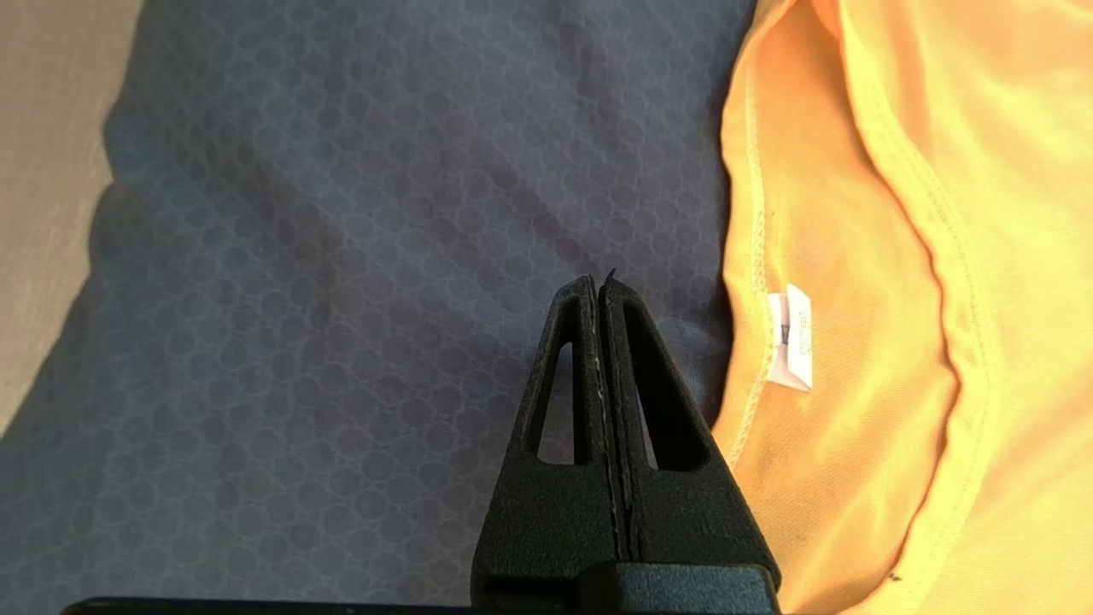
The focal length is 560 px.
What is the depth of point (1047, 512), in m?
0.15
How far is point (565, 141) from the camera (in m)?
0.15
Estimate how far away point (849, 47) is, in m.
0.15
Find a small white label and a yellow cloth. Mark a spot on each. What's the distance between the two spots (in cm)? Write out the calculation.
Small white label: pixel (791, 306), depth ≈ 14.6 cm
Yellow cloth: pixel (908, 126), depth ≈ 15.7 cm
Offset in the image plane ≈ 6.5 cm
Depth offset = 15.7 − 14.6 = 1.1 cm
Distance = √(offset in the image plane² + depth offset²) = √(6.5² + 1.1²) = 6.6 cm
